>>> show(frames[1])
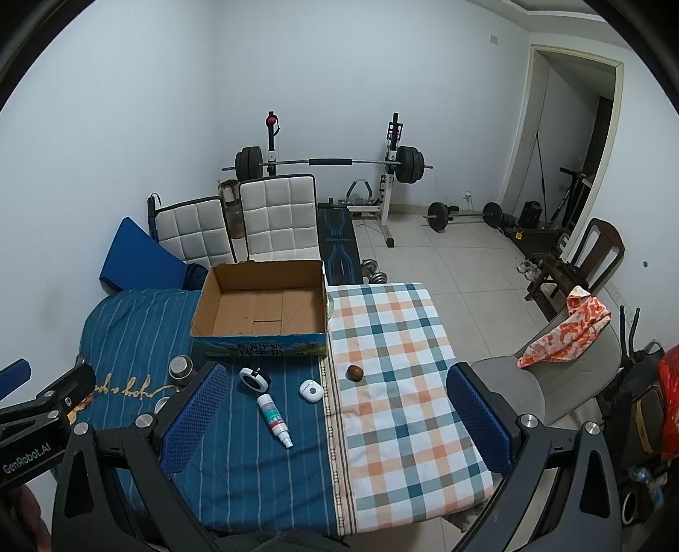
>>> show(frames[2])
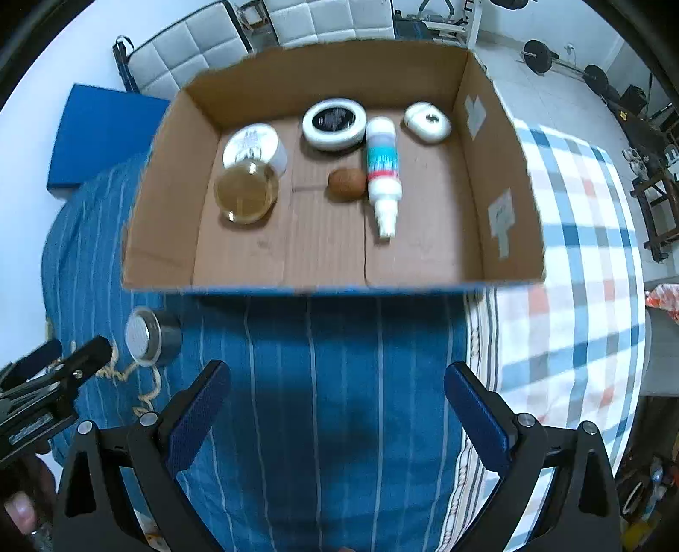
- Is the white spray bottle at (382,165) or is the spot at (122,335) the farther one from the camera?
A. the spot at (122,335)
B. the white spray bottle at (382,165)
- A. the spot at (122,335)
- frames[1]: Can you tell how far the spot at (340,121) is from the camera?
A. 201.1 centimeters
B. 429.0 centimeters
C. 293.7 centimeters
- A. 201.1 centimeters
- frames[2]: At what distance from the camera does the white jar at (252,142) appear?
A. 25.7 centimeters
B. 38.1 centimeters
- A. 25.7 centimeters
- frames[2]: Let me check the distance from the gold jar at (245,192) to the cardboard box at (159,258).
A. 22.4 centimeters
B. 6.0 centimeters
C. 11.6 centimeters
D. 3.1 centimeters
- C. 11.6 centimeters
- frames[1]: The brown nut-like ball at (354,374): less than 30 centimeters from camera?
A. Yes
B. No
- B. No
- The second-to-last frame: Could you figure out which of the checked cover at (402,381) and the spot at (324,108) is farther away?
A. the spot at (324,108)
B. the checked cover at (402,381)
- A. the spot at (324,108)
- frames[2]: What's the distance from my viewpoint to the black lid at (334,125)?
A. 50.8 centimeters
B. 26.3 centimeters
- B. 26.3 centimeters
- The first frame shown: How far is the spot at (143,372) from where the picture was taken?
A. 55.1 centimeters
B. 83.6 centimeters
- A. 55.1 centimeters
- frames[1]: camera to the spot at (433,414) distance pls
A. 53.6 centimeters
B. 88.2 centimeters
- A. 53.6 centimeters
